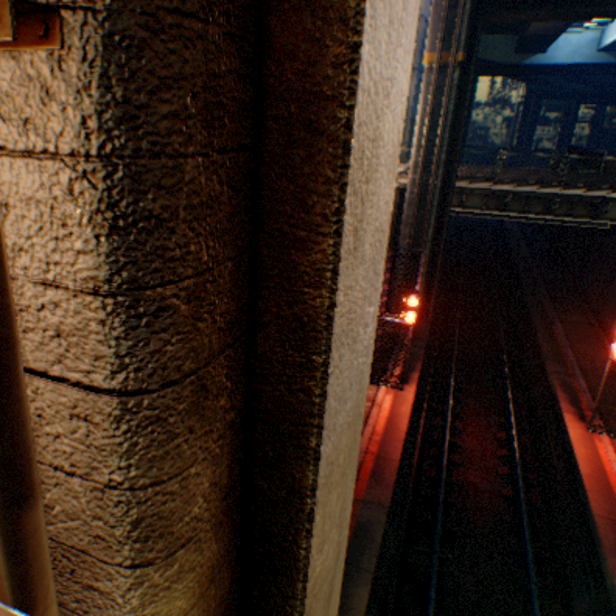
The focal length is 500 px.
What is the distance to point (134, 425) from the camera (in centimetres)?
171

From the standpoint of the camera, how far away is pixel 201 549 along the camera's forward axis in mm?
2209

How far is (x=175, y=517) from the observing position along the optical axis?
6.46 feet

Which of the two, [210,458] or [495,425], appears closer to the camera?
[210,458]

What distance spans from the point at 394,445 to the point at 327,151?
13.7 metres

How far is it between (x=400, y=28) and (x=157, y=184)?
1.72 meters

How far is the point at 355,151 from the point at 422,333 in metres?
21.4

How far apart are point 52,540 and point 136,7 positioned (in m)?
2.07

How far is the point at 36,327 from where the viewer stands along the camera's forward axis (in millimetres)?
1650

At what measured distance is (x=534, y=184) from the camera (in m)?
23.5

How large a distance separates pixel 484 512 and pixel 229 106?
49.1ft

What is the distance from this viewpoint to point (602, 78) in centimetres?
7263

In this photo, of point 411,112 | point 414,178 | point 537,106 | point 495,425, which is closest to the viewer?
point 495,425

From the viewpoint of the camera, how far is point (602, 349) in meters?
22.9

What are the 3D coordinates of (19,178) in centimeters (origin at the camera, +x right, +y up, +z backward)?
(-92, 41, -147)

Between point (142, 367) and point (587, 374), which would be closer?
point (142, 367)

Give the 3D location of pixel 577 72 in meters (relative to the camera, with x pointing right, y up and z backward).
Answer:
(20.58, 18.37, -42.53)

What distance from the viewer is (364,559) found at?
10750 mm

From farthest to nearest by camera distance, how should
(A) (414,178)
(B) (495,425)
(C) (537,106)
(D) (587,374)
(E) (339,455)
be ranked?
(C) (537,106) > (A) (414,178) > (D) (587,374) > (B) (495,425) > (E) (339,455)

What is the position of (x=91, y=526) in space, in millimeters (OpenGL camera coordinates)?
(-884, -888, -1905)

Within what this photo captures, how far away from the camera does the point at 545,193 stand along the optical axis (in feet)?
76.6

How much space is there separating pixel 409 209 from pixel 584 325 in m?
10.1

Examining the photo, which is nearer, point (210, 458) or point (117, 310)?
point (117, 310)
